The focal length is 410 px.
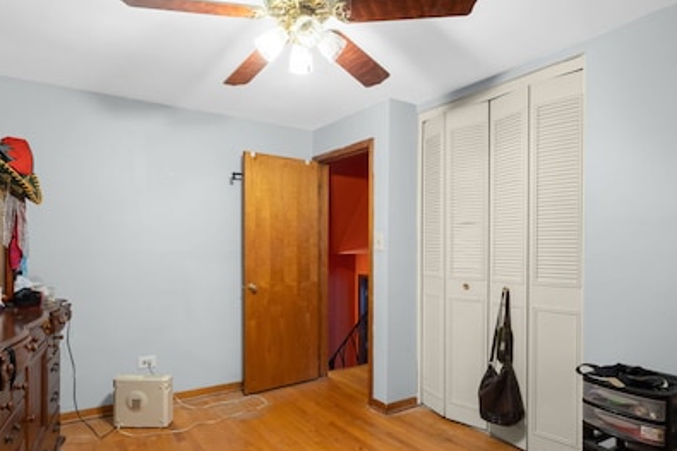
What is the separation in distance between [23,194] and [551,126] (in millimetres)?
3118

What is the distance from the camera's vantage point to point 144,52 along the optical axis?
233 cm

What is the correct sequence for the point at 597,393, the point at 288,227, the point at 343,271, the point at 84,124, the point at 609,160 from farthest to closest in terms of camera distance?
the point at 343,271 → the point at 288,227 → the point at 84,124 → the point at 609,160 → the point at 597,393

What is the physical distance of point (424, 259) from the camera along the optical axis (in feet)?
10.7

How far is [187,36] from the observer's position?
7.13ft

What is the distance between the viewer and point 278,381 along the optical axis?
350 cm

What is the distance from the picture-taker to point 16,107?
2.60 meters

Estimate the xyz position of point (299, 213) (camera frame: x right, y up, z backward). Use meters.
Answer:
(-0.38, 0.10, -3.72)

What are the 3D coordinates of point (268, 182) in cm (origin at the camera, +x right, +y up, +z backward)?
(-64, 36, -356)

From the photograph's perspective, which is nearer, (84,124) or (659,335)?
(659,335)

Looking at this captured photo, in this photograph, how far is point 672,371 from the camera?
200 cm

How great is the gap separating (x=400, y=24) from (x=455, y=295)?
1.82m

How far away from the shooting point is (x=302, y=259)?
372cm

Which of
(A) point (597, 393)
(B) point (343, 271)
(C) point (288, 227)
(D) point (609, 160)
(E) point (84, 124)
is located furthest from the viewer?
(B) point (343, 271)

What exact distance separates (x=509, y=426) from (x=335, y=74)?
8.15ft

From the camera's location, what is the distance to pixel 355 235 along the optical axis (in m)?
5.52

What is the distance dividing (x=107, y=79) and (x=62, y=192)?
0.84 metres

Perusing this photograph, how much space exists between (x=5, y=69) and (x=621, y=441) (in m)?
3.96

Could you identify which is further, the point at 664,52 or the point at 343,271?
the point at 343,271

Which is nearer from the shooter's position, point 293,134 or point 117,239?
point 117,239

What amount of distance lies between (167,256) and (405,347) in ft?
6.65

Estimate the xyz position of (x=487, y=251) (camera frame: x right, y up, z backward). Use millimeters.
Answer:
(978, -185, -2788)

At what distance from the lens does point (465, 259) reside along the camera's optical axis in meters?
2.93
